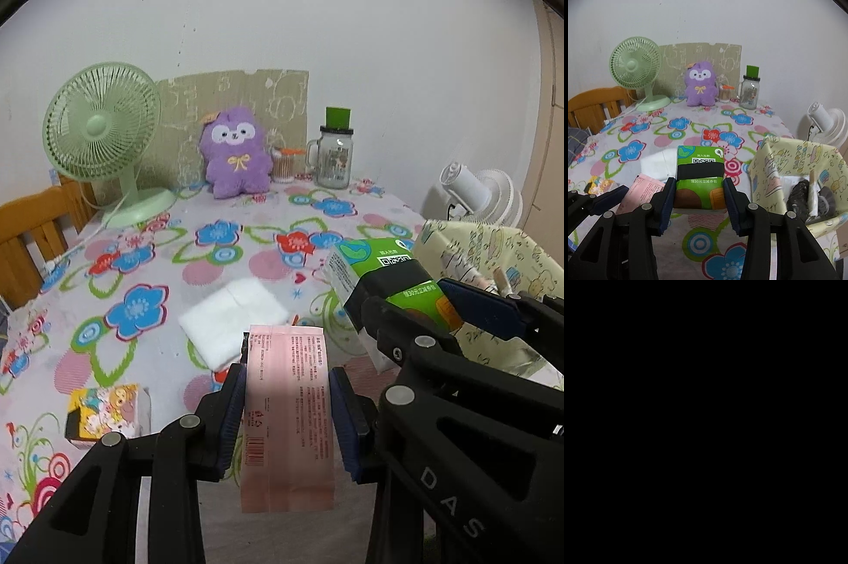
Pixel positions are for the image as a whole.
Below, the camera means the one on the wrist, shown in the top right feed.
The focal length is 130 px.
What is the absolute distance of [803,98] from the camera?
2.009 feet

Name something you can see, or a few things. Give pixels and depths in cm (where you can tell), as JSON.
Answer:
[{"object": "open yellow cartoon-print fabric bin", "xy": [829, 159]}, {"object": "green tissue pack", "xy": [700, 179], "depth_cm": 11.5}, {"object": "white fan", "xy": [827, 120]}]

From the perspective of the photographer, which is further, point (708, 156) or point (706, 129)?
point (706, 129)

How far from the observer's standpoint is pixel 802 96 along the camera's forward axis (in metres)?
0.610

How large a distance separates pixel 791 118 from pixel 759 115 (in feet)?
1.210

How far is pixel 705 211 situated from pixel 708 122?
1.148 ft

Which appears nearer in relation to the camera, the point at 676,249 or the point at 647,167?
the point at 676,249

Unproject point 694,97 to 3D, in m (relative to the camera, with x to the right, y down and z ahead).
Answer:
(-0.054, -0.176, 0.525)

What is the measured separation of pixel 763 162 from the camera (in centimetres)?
18.0

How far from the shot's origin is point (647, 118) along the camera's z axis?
46.1 cm

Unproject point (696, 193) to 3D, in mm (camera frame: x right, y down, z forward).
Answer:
(-10, 45, 106)

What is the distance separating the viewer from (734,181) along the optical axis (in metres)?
0.247

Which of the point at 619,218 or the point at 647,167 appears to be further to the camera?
the point at 647,167

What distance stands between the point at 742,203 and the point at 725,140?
0.278m

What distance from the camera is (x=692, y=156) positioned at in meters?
0.133

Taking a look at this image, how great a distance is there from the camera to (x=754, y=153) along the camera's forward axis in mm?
316

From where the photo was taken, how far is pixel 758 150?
212 mm

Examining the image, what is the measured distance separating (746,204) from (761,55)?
0.680 metres
